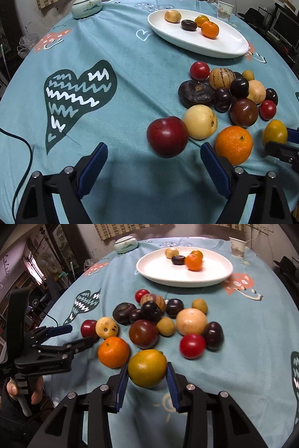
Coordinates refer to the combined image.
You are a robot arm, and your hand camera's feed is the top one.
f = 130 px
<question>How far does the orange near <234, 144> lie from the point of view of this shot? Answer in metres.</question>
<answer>0.108</answer>
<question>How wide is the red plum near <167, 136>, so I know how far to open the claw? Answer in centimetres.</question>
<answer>3.8</answer>
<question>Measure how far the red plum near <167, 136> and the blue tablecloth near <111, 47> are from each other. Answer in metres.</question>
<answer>0.214</answer>
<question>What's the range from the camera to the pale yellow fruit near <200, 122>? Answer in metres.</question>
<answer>0.120</answer>
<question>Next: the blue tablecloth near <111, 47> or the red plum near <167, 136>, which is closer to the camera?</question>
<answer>red plum</answer>
